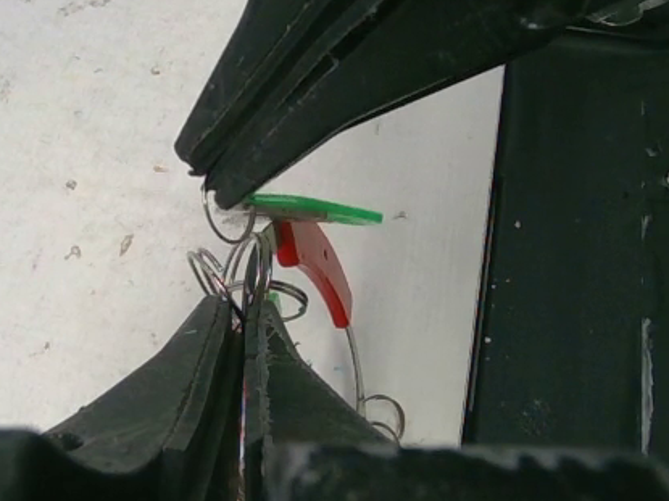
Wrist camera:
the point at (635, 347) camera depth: 29.4cm
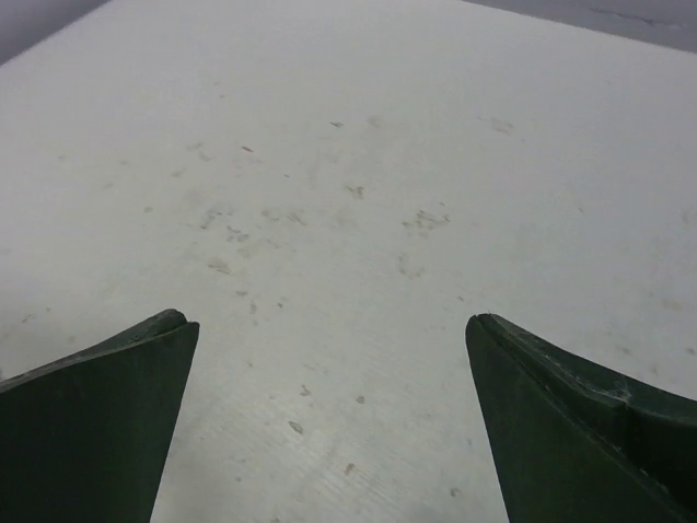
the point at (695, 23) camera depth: 51.7cm
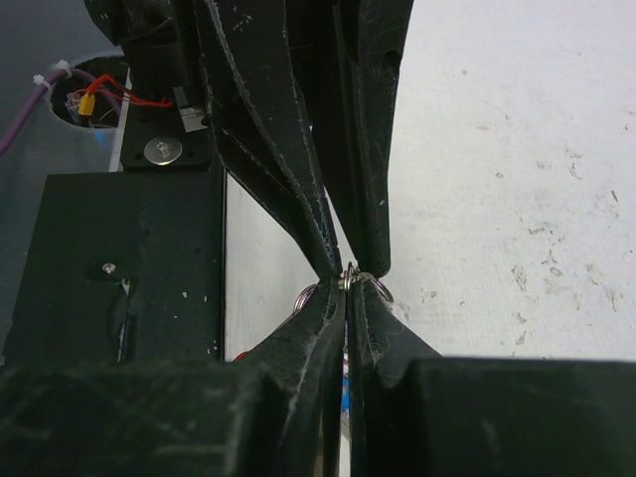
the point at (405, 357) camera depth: 8.1cm
